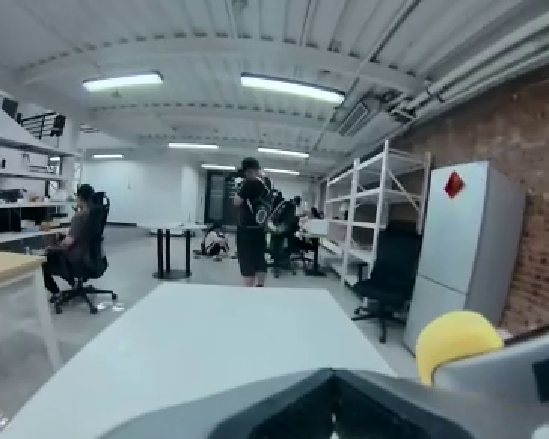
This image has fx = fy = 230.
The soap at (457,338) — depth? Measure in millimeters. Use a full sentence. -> The soap at (457,338) appears at a camera distance of 91 mm.
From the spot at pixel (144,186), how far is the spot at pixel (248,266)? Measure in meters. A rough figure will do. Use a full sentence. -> The straight-line distance between the spot at pixel (144,186) and the spot at pixel (248,266) is 3.73 m.
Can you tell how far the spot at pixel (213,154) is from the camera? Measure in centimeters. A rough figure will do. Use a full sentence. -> The spot at pixel (213,154) appears at a camera distance of 470 cm.
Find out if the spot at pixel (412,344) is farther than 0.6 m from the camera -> yes
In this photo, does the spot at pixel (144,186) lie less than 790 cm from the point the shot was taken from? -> yes
